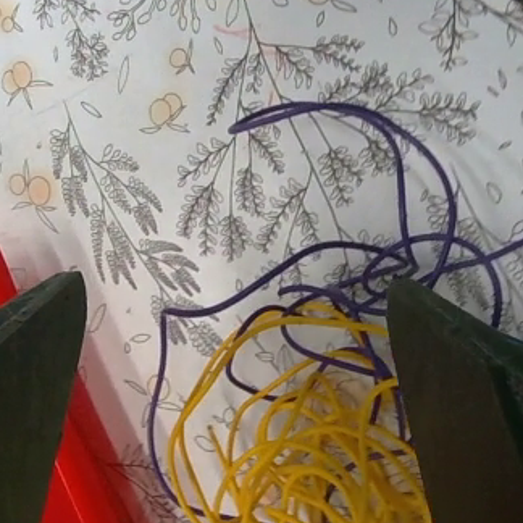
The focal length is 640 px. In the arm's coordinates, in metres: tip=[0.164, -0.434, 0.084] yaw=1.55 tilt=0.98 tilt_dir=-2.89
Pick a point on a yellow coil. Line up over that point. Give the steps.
Yellow coil: at (317, 507)
Where the gripper would land: (309, 278)
Offset right in the image ≈ 0.004 m
Offset up in the image ≈ -0.072 m
Image right, in the arm's axes = (cos(yaw), sin(yaw)) = (cos(1.55), sin(1.55)) = (0.021, 1.000)
Image up, in the arm's axes = (-sin(yaw), cos(yaw)) = (-1.000, 0.021)
Move = offset right · image right + offset up · image up = 0.004 · (0.021, 1.000) + (-0.072) · (-1.000, 0.021) = (0.072, 0.002) m
Target = tip + move = (0.164, -0.434) + (0.072, 0.002) = (0.236, -0.432) m
Length of the move = √(0.072² + 0.002²) = 0.072 m
Lined up before the move (within 0.02 m)? 0.072 ≥ 0.02, so no
